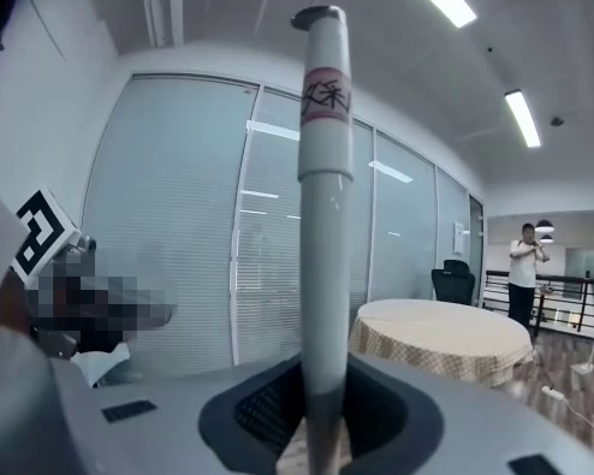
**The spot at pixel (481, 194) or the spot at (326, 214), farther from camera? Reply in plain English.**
Of the spot at pixel (481, 194) and the spot at (326, 214), the one with the larger depth is the spot at pixel (481, 194).

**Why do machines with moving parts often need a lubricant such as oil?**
A lubricant reduces friction and wear between the parts that rub together.

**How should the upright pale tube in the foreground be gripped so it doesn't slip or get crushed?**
Firmly but gently, around its middle

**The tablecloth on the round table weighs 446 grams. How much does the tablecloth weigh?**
446 grams

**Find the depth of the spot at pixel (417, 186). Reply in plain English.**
The depth of the spot at pixel (417, 186) is 5.9 feet.

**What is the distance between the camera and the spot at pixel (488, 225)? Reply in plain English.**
In this image, the depth of the spot at pixel (488, 225) is roughly 8.4 feet.

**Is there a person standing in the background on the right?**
Yes, a person is standing on the right side of the background.

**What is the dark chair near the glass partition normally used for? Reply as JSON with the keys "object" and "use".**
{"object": "chair", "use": "sitting on"}

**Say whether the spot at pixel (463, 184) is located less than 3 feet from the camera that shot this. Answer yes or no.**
No.

